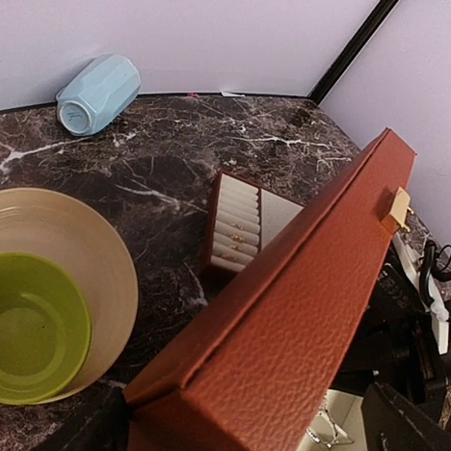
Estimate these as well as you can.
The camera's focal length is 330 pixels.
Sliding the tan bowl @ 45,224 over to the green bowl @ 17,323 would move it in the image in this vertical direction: down.
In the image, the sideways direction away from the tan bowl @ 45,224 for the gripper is right.
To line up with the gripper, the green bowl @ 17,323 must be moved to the right in this image.
